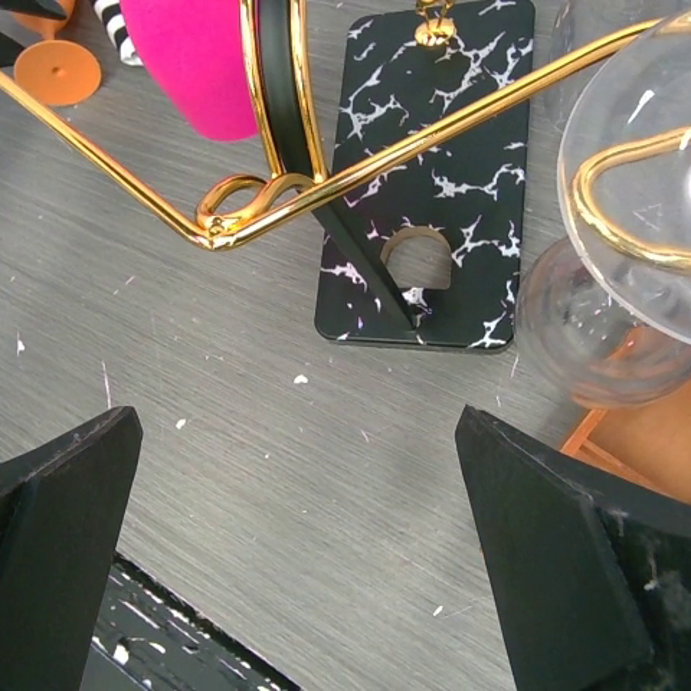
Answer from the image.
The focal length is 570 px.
- I'm aiming for the pink cup: left or right from here?
- Left
- Give the along-axis distance from the fingertip plane to the pink cup.
- Approx. 202 millimeters
